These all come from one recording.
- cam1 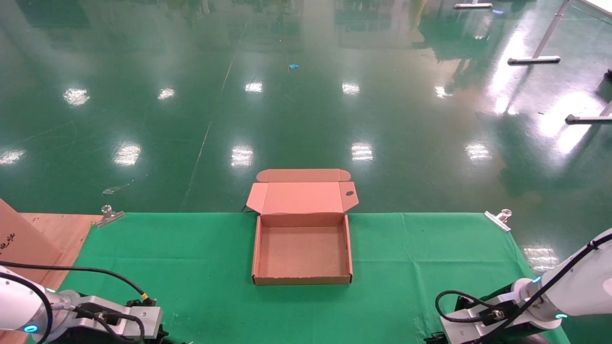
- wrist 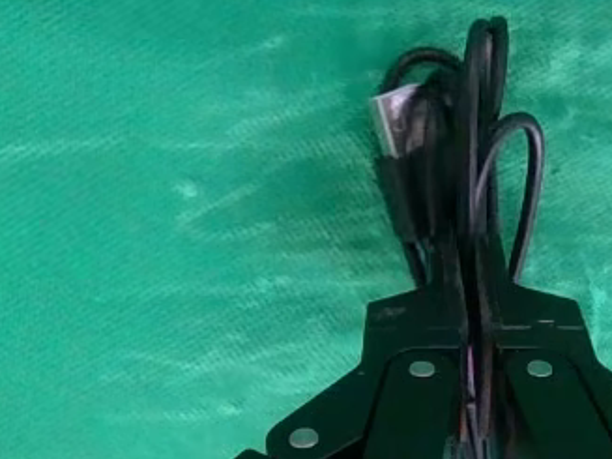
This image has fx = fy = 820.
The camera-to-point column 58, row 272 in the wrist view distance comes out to 18 centimeters.
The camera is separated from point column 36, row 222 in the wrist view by 18 centimeters.
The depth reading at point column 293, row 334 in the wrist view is 18 centimeters.
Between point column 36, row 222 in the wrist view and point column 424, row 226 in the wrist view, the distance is 8 centimeters.
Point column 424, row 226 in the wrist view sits 15 centimeters from the camera.
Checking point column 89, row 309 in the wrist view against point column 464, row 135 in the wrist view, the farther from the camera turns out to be point column 89, row 309 in the wrist view.
